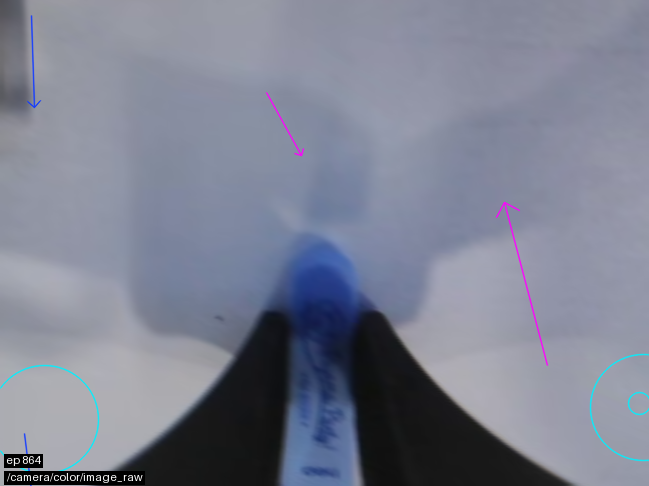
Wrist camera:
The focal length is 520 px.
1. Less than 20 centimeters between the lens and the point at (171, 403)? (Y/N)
Y.
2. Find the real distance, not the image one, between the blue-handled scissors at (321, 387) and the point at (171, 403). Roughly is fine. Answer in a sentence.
As the crow flies, the blue-handled scissors at (321, 387) to the point at (171, 403) is 4 centimeters.
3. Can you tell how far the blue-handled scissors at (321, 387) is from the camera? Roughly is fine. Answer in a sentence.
The estimated depth of the blue-handled scissors at (321, 387) from the camera is 11 centimeters.
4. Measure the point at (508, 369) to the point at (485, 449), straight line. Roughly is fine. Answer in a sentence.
Between the point at (508, 369) and the point at (485, 449), the distance is 7 centimeters.
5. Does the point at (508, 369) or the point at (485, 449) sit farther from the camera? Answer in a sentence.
From the camera's viewpoint, the farther of the point at (508, 369) and the point at (485, 449) is the point at (508, 369).
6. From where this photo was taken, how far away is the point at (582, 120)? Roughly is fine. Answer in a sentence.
From the viewpoint of this photo, the point at (582, 120) is 10 centimeters away.
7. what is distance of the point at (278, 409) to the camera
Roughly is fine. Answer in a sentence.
Seen from the camera, the point at (278, 409) lies at a depth of 9 centimeters.
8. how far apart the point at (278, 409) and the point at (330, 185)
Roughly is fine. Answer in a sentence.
The distance from the point at (278, 409) to the point at (330, 185) is 4 centimeters.
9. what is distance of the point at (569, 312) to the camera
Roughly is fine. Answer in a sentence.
The distance from the camera to the point at (569, 312) is 12 centimeters.
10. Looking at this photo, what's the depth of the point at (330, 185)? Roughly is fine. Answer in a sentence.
The depth of the point at (330, 185) is 10 centimeters.
